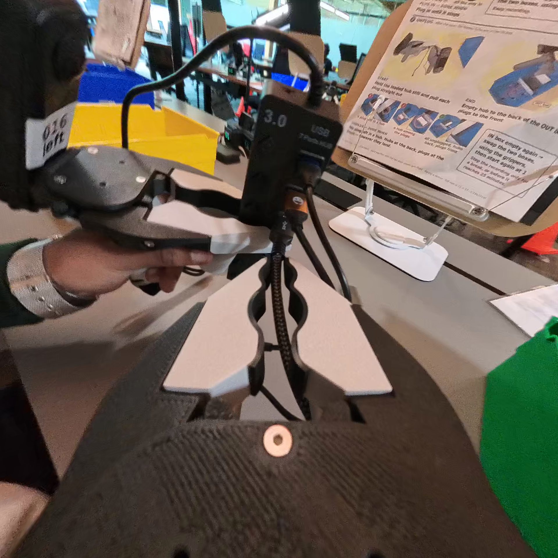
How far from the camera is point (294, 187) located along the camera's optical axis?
0.140m

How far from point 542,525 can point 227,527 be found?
0.217m

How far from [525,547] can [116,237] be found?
0.186m

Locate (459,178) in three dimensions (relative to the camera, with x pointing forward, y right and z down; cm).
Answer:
(31.2, 24.0, -13.5)

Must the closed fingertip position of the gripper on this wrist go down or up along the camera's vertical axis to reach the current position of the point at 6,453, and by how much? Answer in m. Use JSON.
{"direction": "down", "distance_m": 0.178}

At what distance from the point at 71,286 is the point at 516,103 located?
50.3 cm

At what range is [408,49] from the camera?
34.0 cm

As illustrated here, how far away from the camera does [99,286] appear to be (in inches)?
7.09

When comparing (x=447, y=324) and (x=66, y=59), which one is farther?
(x=447, y=324)

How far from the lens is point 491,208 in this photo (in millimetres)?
297

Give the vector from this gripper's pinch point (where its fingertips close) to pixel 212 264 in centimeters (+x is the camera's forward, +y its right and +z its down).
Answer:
(3.8, -5.4, 0.3)

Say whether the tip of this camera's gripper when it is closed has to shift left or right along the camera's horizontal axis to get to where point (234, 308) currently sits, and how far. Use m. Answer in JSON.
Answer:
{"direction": "left", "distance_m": 0.018}

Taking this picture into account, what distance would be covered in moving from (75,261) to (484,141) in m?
0.455

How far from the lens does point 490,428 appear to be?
0.230m

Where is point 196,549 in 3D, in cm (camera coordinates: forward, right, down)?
(3.7, -1.3, 4.3)

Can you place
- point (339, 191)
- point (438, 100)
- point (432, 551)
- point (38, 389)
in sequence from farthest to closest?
point (339, 191) → point (438, 100) → point (38, 389) → point (432, 551)

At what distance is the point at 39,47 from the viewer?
0.096 meters

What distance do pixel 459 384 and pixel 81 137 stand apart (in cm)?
78.3

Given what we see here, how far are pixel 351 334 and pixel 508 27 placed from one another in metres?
0.463

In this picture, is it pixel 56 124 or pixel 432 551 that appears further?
pixel 56 124

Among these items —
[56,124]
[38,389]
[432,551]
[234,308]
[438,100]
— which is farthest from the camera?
[438,100]

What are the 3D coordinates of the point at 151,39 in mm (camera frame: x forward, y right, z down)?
(3296, -1798, -3365)

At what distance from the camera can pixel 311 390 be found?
7.2cm

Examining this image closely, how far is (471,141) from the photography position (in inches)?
11.91

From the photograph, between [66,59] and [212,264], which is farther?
[212,264]

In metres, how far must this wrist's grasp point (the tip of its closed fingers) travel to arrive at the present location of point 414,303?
0.308

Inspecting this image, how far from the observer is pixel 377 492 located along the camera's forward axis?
0.043 m
